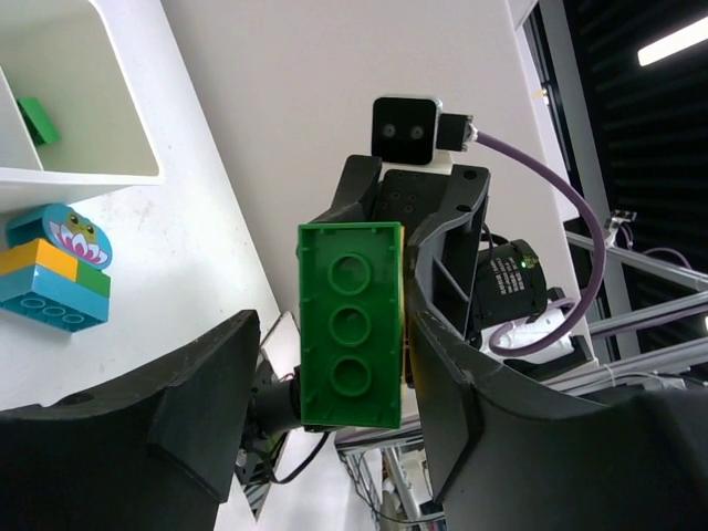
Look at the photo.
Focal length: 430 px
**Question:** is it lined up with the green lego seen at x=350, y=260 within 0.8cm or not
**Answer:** No.

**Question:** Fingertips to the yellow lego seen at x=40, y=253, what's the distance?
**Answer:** Measured at the fingertips, my distance to the yellow lego seen at x=40, y=253 is 23.1cm.

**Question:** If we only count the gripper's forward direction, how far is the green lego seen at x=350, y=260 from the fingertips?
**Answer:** Along the gripper's pointing direction, the green lego seen at x=350, y=260 lies ahead of the fingertips by 1.0cm.

